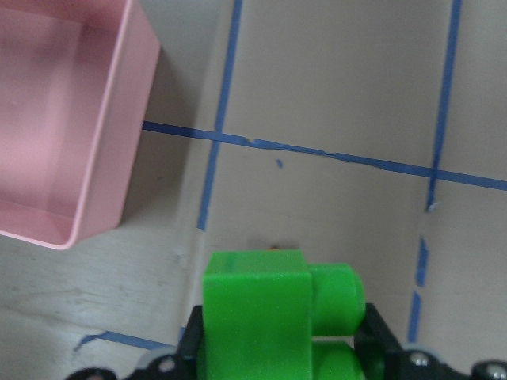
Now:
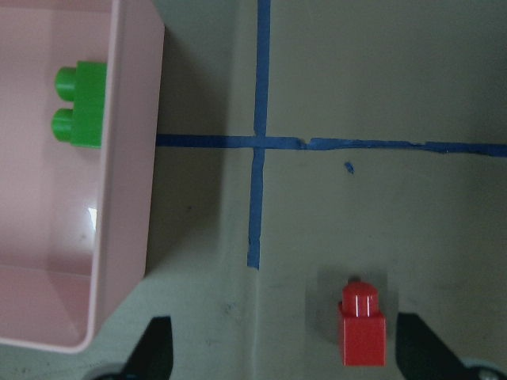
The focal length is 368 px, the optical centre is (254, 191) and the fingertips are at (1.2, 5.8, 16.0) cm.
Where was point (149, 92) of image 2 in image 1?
[140, 89]
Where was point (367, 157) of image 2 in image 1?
[293, 158]
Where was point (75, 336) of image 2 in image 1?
[61, 243]
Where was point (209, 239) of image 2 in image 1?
[171, 204]
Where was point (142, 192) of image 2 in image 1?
[125, 159]
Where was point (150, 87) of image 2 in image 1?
[142, 86]
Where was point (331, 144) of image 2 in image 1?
[268, 145]
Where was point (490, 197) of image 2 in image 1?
[377, 198]
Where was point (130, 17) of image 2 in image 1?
[132, 37]
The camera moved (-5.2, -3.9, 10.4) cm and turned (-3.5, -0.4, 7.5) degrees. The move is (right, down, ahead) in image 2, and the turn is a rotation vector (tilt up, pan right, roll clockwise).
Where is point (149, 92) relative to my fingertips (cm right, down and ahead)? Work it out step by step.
Same point in image 1: (140, 89)
Lens distortion: small
Without the rotation = (140, 89) rotated by (3.5, 0.4, -7.5) degrees = (127, 81)
Shift in x = 127 - 149 = -22 px
Pixels from centre = 127 - 254 = -127 px
Depth = (focal length · move right - pixels from centre · move ahead) / shift = (368 · (-5.2) - (-127) · 10.4) / (-22) = (-1913.6 - (-1320.8)) / (-22) = -592.8 / (-22) = 26.9 cm
Right of the camera = (x - centre x) · depth / focal length = (149 - 254) · 26.9 / 368 = -7.7 cm
Down from the camera = (y - centre y) · depth / focal length = (92 - 191) · 26.9 / 368 = -7.2 cm
From the fingertips = (right, down, depth) - fingertips = (-7.7, -7.2, 26.9) - (1.2, 5.8, 16.0) = (-8.9, -13.0, 10.9) cm
Would the fingertips close on that exact spot? no
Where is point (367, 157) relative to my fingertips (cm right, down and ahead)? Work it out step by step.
Same point in image 1: (293, 158)
Lens distortion: small
Without the rotation = (293, 158) rotated by (3.5, 0.4, -7.5) degrees = (290, 130)
Shift in x = 290 - 367 = -77 px
Pixels from centre = 290 - 254 = 36 px
Depth = (focal length · move right - pixels from centre · move ahead) / shift = (368 · (-5.2) - 36 · 10.4) / (-77) = (-1913.6 - 374.4) / (-77) = -2288 / (-77) = 29.7 cm
Right of the camera = (x - centre x) · depth / focal length = (367 - 254) · 29.7 / 368 = 9.1 cm
Down from the camera = (y - centre y) · depth / focal length = (157 - 191) · 29.7 / 368 = -2.7 cm
From the fingertips = (right, down, depth) - fingertips = (9.1, -2.7, 29.7) - (1.2, 5.8, 16.0) = (7.9, -8.5, 13.7) cm
Would the fingertips close on that exact spot? no
